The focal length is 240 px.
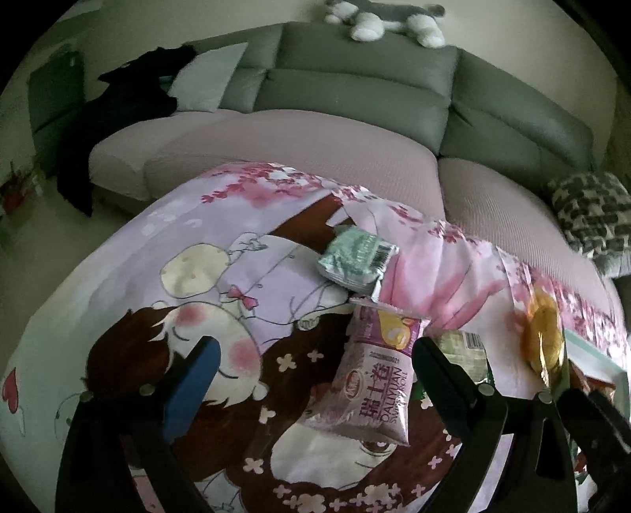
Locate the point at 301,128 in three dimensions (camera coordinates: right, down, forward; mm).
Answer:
(-36, -389, 577)

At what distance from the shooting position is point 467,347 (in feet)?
0.519

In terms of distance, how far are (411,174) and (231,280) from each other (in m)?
0.447

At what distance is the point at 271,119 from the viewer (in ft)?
2.051

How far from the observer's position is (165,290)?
17.9 cm

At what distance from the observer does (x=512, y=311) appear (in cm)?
20.8

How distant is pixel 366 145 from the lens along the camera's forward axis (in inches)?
21.05

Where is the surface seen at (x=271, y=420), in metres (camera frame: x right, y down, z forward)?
(-0.028, 0.095, 0.132)

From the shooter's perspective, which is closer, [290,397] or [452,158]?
[290,397]

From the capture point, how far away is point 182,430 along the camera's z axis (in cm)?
6.2

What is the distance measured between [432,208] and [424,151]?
410 millimetres

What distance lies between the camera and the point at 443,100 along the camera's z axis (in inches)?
25.60

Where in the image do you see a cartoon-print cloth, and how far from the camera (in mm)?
(196, 257), 206 mm

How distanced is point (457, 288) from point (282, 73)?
3.551 ft

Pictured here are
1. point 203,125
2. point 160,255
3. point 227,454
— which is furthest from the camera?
point 203,125

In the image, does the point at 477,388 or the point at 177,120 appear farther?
the point at 177,120

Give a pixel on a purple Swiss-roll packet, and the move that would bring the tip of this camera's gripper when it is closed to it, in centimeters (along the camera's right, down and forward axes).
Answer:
[375, 379], offset (3.6, 2.9, 0.0)

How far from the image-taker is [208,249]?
21.4cm

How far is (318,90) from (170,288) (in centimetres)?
91.9

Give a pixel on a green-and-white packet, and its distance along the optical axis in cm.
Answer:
[355, 260], 18.9 cm
